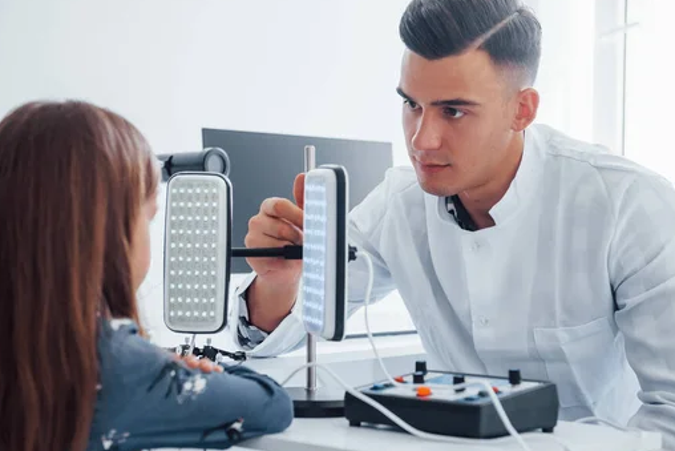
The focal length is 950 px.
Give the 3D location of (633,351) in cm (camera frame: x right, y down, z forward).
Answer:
(48, 20, 153)

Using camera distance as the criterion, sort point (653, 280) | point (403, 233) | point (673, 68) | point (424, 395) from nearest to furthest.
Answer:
point (424, 395)
point (653, 280)
point (403, 233)
point (673, 68)

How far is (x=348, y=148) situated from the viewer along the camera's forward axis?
212 centimetres

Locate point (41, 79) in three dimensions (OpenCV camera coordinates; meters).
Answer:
(-0.61, -0.30, 1.97)

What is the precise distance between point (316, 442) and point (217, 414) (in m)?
0.12

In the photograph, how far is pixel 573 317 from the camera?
1658 mm

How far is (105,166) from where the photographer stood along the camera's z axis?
3.65 ft

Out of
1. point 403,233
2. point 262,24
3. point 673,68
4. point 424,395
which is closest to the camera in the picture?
point 424,395

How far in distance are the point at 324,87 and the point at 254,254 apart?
4.00 feet

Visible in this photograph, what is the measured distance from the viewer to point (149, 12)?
7.06ft

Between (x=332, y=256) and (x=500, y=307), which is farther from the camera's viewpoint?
(x=500, y=307)

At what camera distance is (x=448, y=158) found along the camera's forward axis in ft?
5.44

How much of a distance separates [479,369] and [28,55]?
1095 mm

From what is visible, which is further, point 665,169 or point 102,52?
point 665,169

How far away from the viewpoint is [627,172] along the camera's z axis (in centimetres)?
165

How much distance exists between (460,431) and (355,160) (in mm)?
1140

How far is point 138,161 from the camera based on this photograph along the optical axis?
1.16 meters

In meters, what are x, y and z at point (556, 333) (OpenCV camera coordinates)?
(0.38, 0.19, 1.65)

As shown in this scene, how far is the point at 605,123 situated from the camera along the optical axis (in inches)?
123

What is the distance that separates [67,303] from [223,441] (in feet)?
0.77

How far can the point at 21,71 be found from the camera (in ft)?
6.35

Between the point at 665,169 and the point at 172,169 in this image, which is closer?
the point at 172,169

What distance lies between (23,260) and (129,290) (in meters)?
0.13
